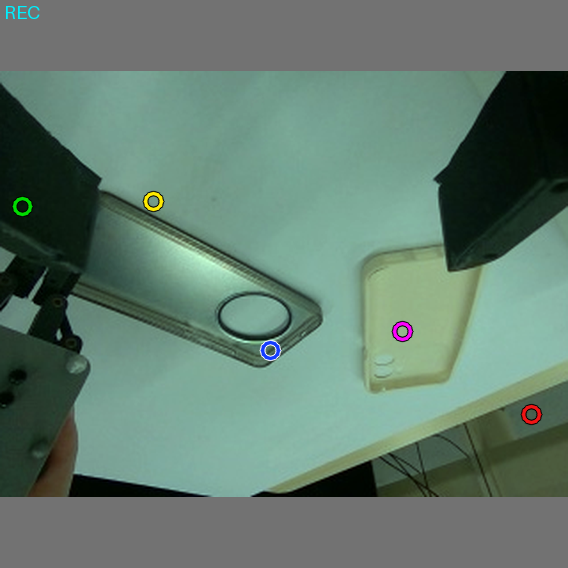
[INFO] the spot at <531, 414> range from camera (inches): 81.4
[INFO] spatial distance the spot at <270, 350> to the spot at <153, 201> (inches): 6.2
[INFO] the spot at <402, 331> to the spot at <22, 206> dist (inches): 10.9
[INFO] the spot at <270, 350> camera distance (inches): 12.5
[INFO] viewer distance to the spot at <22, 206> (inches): 2.9
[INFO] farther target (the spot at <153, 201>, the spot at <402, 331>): spot at <402, 331>
